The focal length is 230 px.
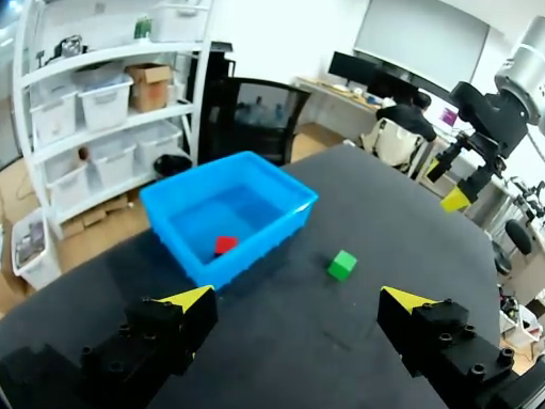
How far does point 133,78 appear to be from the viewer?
977 mm

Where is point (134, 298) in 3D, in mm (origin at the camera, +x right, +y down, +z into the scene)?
(-181, 118, 233)

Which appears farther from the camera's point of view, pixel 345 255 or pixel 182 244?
pixel 345 255

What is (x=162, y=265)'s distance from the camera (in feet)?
0.929

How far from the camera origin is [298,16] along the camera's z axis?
1.912m

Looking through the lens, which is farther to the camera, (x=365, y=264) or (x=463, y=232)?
(x=463, y=232)

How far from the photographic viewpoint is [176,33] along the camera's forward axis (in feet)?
2.926

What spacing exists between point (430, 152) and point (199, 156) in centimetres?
239.1

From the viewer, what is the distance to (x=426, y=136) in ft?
5.523

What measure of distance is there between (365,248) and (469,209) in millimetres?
2862

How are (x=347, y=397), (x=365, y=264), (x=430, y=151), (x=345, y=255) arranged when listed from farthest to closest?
(x=430, y=151) → (x=365, y=264) → (x=345, y=255) → (x=347, y=397)

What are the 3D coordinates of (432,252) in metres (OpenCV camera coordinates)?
(0.368, 0.113, 0.418)

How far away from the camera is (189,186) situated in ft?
1.145

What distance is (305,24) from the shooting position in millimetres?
2055

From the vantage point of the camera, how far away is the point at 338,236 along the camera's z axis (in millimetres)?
403

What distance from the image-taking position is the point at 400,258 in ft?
1.257

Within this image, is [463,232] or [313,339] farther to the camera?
[463,232]

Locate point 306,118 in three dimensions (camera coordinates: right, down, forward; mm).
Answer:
(480, -1272, 3111)

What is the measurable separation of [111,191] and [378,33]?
154.39 inches

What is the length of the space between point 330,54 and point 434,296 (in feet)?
11.103

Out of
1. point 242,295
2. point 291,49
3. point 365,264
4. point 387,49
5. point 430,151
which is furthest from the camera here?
point 387,49

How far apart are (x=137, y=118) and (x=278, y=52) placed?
6.063 ft

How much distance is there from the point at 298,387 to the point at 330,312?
0.384 ft
